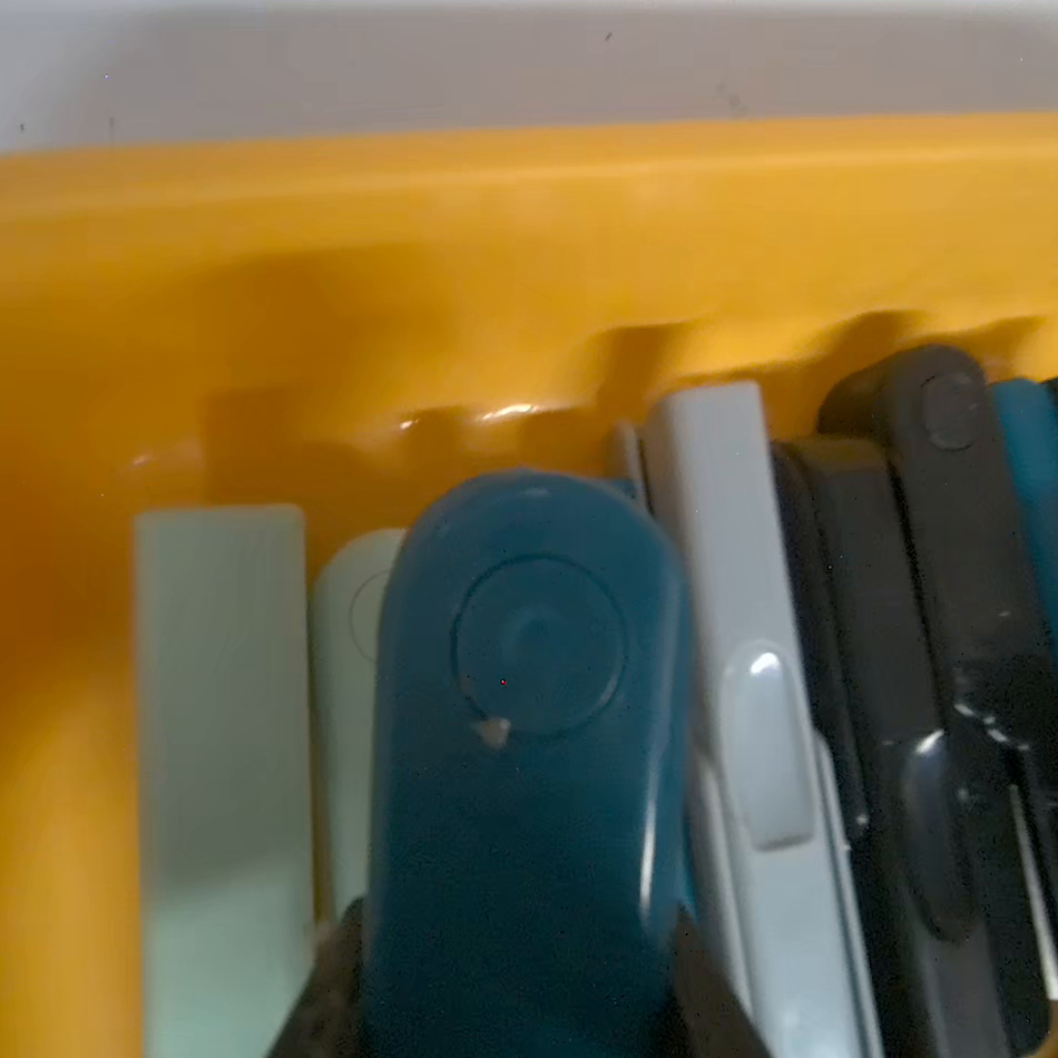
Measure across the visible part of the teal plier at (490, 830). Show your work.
Actual size ≈ 3.3 cm
Edge pixels: (372, 829), (684, 833)
Apparent size = √((684 - 372)² + (833 - 829)²) = 312 px
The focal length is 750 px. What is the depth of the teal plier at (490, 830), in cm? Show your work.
Distance from the camera = focal length · actual size / apparent size = 750 · 3.3 / 312 = 7.9 cm
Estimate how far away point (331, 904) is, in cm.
12.7
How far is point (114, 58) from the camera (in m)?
0.167
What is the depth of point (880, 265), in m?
0.150
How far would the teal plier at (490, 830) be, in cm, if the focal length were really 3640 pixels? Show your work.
Distance from the camera = focal length · actual size / apparent size = 3640 · 3.3 / 312 = 38.5 cm
